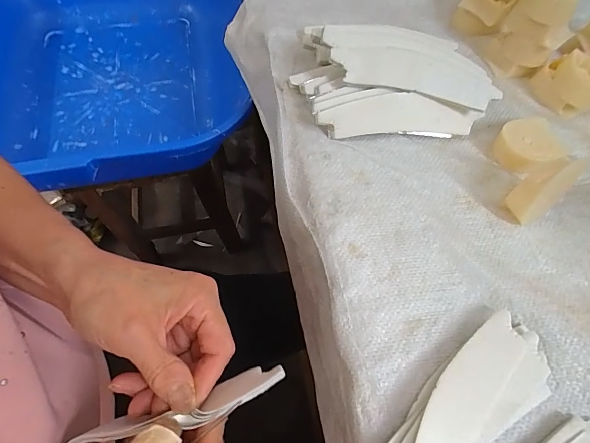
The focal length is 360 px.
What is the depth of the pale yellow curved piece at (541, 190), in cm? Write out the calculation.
Opposite edges: (518, 222), (584, 159)
Physical span: about 7.2 cm
Span in pixels = sqrt((584 - 518)^2 + (222 - 159)^2) = 91 px
Distance = focal length * physical span / span in pixels = 360 * 7.2 / 91 = 28.5 cm
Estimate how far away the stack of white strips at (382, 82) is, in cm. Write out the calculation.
Opposite edges: (291, 84), (495, 86)
Physical span: about 18.9 cm
Span in pixels = sqrt((495 - 291)^2 + (86 - 84)^2) = 204 px
Distance = focal length * physical span / span in pixels = 360 * 18.9 / 204 = 33.4 cm
